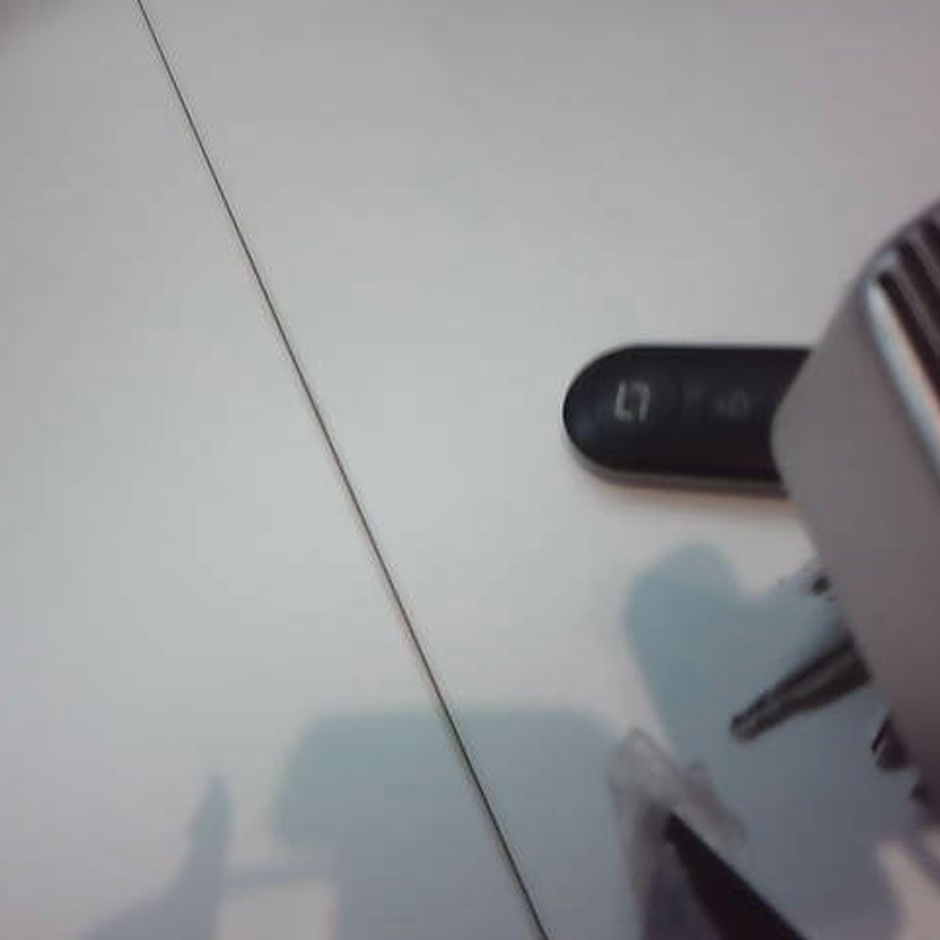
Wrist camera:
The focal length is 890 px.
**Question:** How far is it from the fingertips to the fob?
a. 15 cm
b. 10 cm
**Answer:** a

